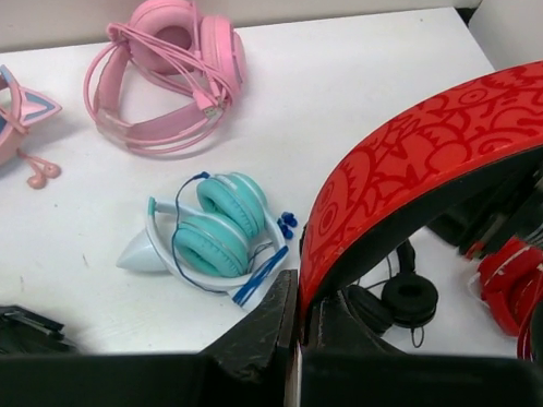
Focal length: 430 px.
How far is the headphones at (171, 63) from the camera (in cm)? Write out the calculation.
Real size ~ 19.4 cm
Edge pixels: (128, 150), (198, 11)
Size in the image = sqrt((198 - 128)**2 + (150 - 11)**2) = 156 px
Depth = focal length * real size / size in the image = 430 * 19.4 / 156 = 53.5 cm
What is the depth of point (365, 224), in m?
0.100
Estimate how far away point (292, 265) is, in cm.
54.1
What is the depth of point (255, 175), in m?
0.581
